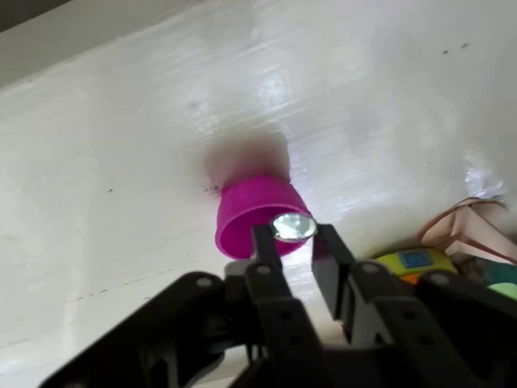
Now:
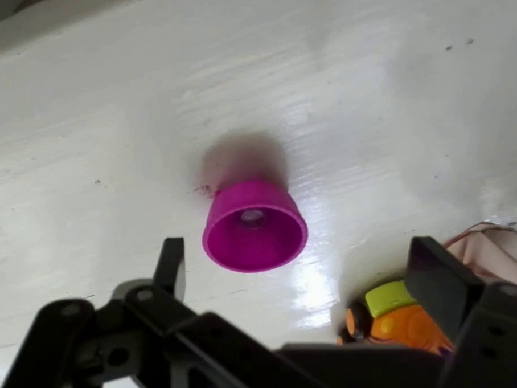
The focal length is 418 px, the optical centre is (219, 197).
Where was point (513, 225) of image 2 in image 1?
[496, 198]
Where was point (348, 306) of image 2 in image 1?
hidden
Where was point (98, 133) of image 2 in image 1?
[108, 147]
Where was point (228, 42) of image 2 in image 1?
[235, 56]
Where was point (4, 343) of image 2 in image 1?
[19, 339]
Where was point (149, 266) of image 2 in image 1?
[158, 260]
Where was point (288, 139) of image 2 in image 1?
[292, 139]
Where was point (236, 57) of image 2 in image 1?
[243, 69]
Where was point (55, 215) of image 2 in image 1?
[67, 223]
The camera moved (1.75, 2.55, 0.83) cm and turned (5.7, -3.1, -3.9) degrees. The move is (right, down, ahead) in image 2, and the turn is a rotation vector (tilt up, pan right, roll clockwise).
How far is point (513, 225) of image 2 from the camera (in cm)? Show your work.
Same point in image 1: (496, 198)
Lens distortion: small
Corrected for the turn = (496, 198) rotated by (-5.7, 3.1, 3.9) degrees = (530, 261)
Parallax in y = 261 − 225 = 36 px
Pixels from centre = 261 − 197 = 64 px
Depth = (focal length × move down − pixels from centre × move ahead) / parallax = (418 × 2.55 − 64 × 0.83) / 36 = (1065.9 − 53.12) / 36 = 1012.78 / 36 = 28.1 cm
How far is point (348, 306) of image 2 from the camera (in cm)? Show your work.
Same point in image 1: hidden, so can't triangulate
Depth by eye ≈ 34.8 cm
